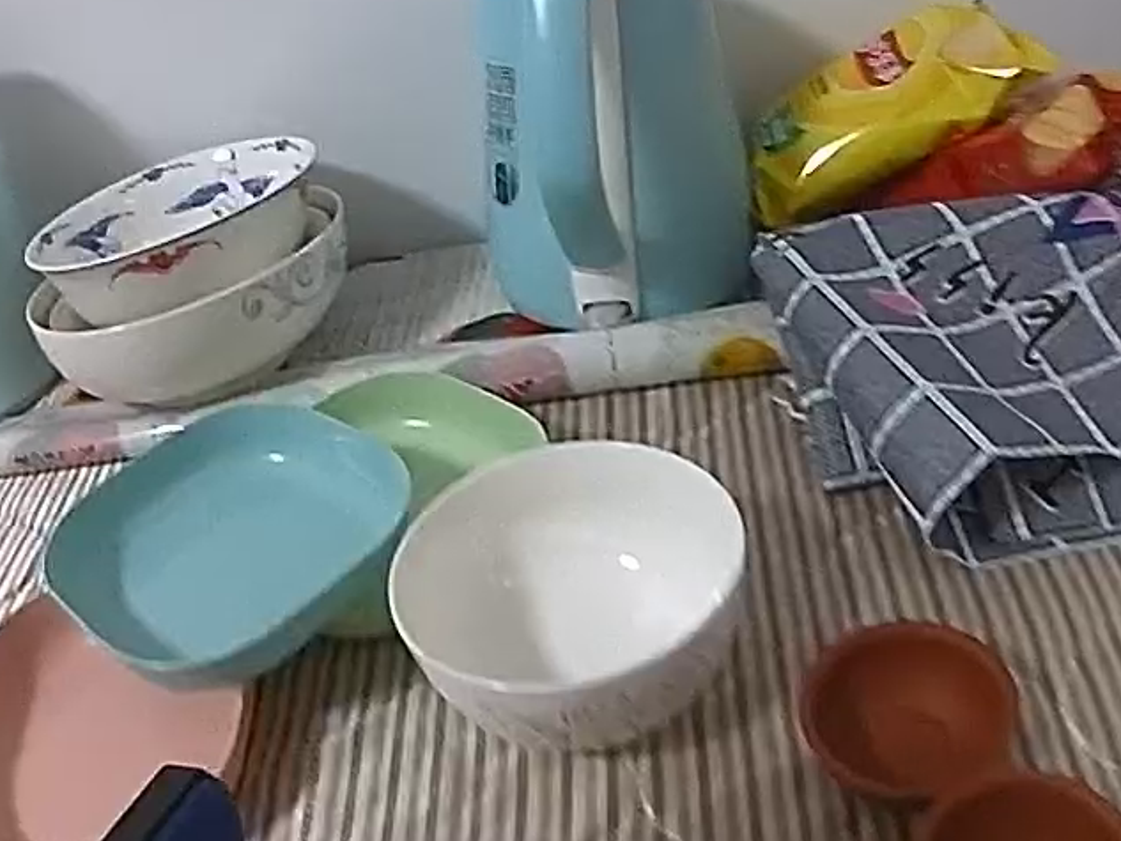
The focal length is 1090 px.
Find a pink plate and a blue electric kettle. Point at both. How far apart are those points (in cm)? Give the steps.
Pink plate: at (54, 739), depth ≈ 39.0 cm
Blue electric kettle: at (585, 108), depth ≈ 44.8 cm
Gap across the image ≈ 34.7 cm
Depth gap = 44.8 − 39.0 = 5.8 cm
Straight-line distance = √(gap across the image² + depth gap²) = √(34.7² + 5.8²) = 35.2 cm
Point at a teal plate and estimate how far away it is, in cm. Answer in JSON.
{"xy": [201, 563], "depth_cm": 42.3}
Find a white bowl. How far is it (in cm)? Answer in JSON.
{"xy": [565, 588], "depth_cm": 41.6}
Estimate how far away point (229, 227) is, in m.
0.508
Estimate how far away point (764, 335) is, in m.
0.524
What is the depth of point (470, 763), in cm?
37.7
